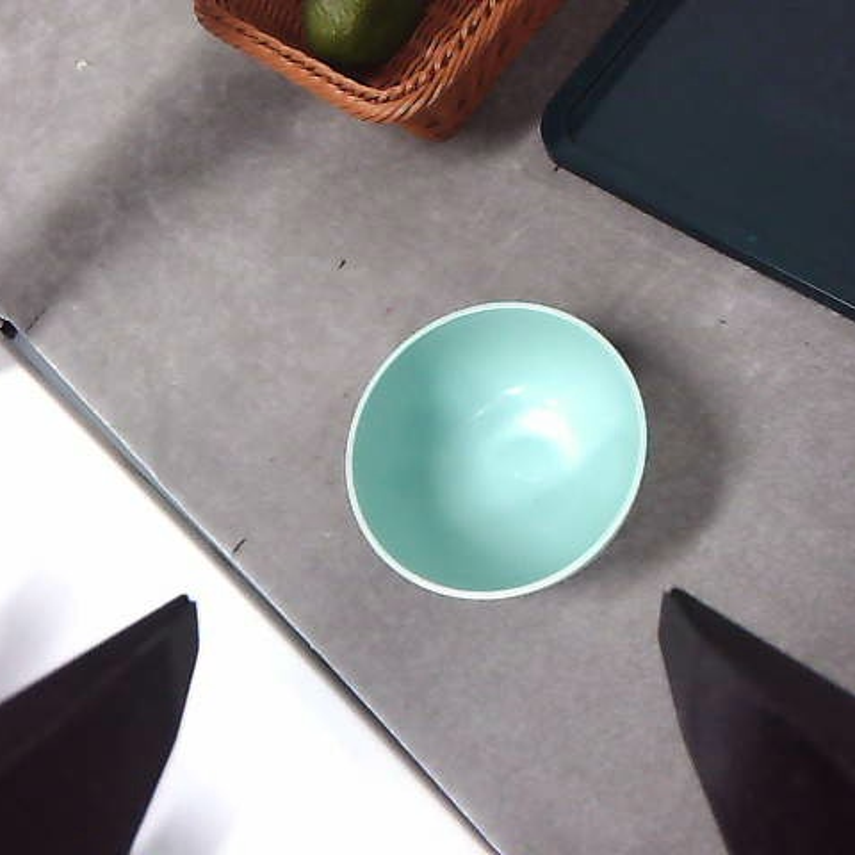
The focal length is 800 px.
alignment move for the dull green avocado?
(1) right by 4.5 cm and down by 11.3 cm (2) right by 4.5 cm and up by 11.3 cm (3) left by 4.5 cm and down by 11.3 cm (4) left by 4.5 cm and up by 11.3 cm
4

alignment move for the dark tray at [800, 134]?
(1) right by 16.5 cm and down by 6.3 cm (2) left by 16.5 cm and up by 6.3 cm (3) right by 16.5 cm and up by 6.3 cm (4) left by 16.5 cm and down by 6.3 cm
3

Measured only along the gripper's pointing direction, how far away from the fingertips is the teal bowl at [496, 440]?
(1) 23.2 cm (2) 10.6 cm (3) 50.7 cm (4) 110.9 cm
1

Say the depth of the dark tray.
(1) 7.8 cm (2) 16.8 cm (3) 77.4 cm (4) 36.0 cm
4

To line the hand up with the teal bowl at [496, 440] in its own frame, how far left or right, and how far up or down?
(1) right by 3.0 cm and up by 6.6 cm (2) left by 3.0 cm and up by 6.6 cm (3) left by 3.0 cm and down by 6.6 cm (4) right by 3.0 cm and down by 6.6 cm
4

